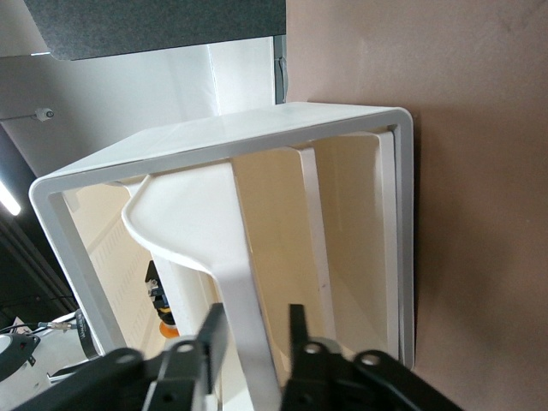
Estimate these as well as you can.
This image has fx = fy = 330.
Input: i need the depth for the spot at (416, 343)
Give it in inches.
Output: About 13 in
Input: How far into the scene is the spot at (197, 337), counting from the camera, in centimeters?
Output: About 13 cm
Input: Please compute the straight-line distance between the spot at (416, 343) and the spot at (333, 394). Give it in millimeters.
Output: About 274 mm
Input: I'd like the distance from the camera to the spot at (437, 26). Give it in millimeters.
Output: About 227 mm
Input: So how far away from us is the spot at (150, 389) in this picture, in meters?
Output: About 0.11 m
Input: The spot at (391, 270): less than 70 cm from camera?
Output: Yes
